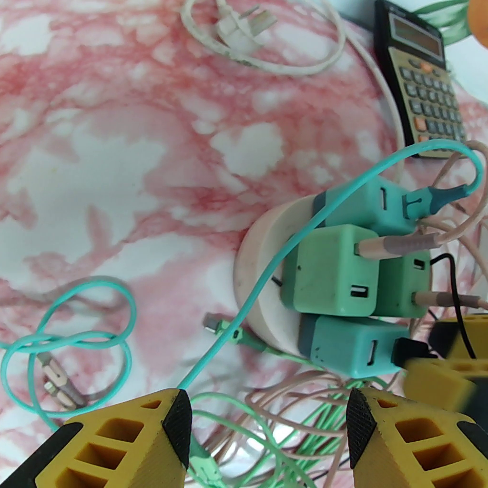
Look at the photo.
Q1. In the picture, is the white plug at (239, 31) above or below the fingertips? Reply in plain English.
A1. The white plug at (239, 31) appears above the fingertips in the picture.

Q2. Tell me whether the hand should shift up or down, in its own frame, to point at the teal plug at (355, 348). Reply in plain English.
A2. You'd move down.

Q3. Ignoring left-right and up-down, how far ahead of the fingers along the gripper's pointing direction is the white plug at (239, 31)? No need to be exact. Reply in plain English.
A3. 160 mm.

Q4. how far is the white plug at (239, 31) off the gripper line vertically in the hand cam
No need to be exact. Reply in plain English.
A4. Should be 128 mm up.

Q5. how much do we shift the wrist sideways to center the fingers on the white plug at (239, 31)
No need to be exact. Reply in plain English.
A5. Estimate: 6 mm to the left.

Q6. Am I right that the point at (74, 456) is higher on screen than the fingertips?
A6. No.

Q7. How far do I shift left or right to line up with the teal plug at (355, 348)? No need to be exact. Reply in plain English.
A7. Best guess: 47 mm to the right.

